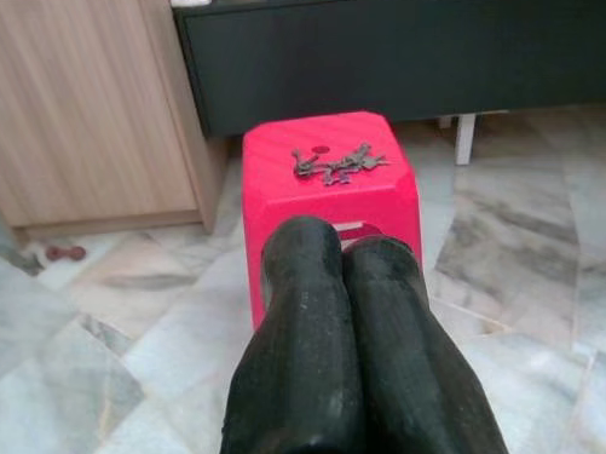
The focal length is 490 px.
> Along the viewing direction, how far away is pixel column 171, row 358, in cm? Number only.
103.5
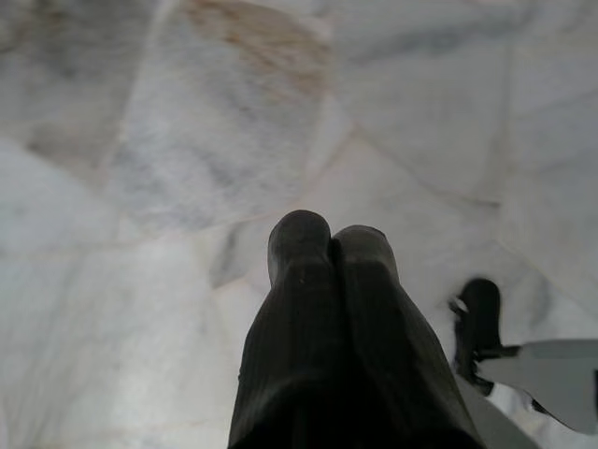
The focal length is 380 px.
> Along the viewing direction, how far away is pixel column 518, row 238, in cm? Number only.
62.9
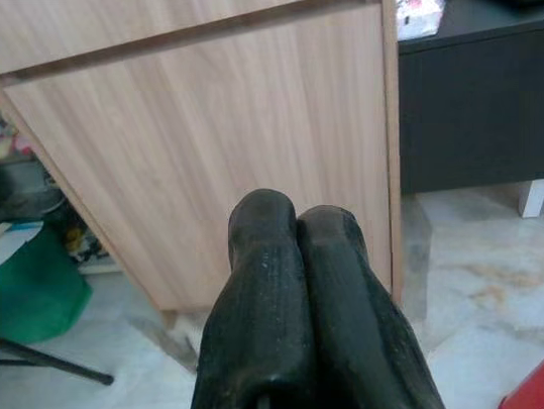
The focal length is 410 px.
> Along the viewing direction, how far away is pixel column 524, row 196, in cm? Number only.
102.0
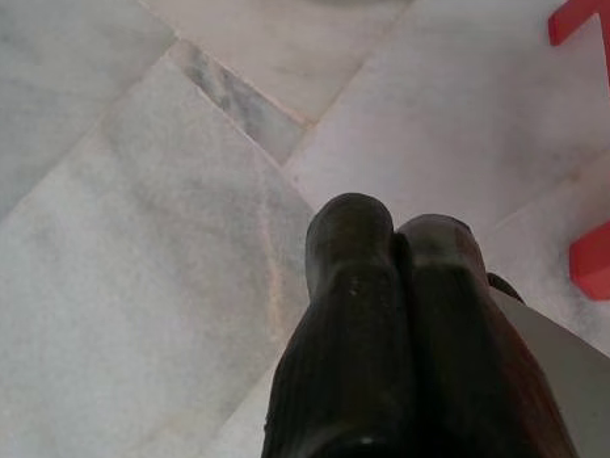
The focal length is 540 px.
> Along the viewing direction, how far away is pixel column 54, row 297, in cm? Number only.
57.7
